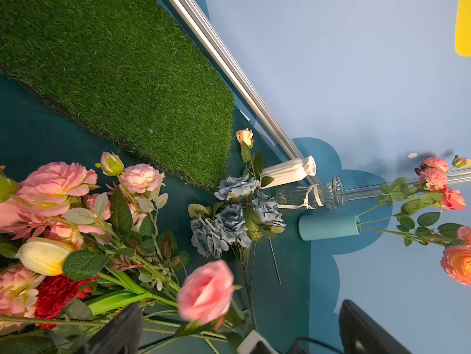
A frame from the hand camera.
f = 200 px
Compared with the jaws, the red flower seen at (59, 290) is off to the left.
